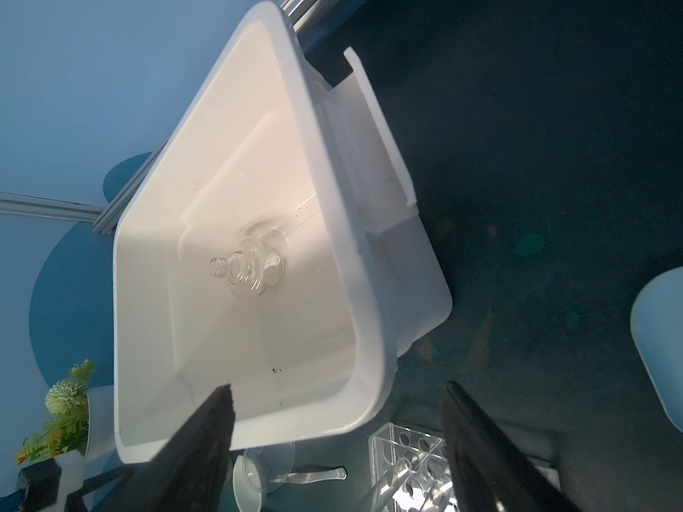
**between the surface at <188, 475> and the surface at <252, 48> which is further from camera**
The surface at <252, 48>

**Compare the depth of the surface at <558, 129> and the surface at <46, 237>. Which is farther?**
The surface at <46, 237>

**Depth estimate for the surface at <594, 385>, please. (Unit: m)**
0.206 m

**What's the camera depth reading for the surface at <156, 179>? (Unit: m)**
0.295 m

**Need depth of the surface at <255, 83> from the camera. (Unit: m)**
0.222 m

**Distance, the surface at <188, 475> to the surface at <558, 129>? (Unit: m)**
0.284 m

